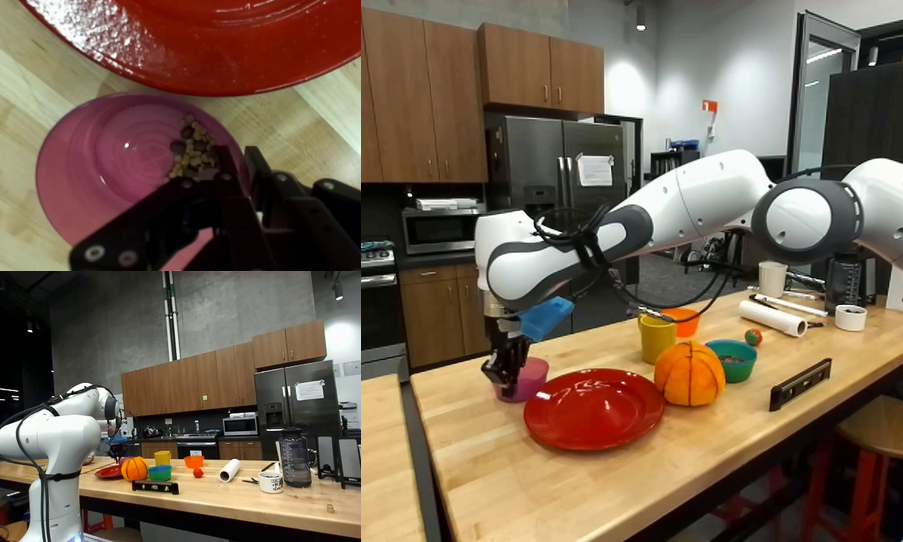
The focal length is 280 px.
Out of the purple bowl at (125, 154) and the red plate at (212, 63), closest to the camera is the red plate.
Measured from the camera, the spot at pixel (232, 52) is 0.16 m away.
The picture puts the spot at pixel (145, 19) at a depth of 0.16 m.
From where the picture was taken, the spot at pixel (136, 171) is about 0.21 m away.
